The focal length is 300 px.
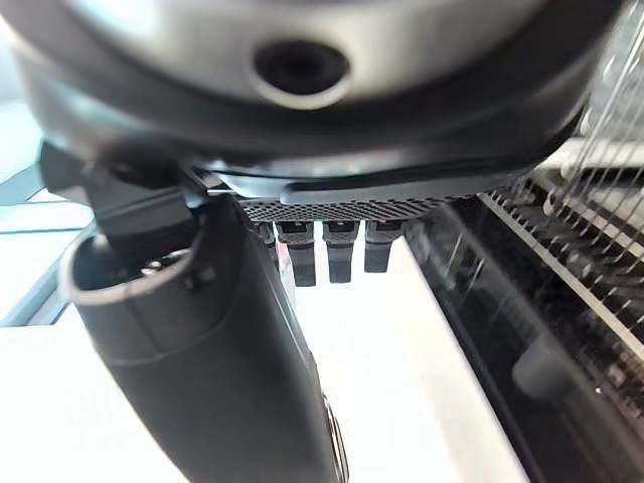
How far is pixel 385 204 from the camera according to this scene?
0.077 m

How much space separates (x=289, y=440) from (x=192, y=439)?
0.022 metres

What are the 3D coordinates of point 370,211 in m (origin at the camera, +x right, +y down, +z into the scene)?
(0.014, -0.012, 0.085)

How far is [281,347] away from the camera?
6.5 centimetres

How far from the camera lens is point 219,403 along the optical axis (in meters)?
0.059

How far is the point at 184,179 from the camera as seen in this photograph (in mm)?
52

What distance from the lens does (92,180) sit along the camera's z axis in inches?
1.89

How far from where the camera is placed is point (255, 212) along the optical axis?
83 mm

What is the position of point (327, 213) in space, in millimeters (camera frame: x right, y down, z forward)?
(2, -11, 87)

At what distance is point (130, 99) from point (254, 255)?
0.032 meters

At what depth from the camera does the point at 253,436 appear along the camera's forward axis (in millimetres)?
65

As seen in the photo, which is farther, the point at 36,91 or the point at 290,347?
the point at 290,347

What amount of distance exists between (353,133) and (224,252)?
0.030m

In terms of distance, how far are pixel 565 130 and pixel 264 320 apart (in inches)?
2.55

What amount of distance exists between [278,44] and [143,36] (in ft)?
0.054

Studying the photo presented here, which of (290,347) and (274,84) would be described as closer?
(274,84)

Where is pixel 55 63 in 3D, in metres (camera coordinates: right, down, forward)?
(-0.034, -0.025, 0.039)

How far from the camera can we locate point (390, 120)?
0.153 ft

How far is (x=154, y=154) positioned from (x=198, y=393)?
4.3cm

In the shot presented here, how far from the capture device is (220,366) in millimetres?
56
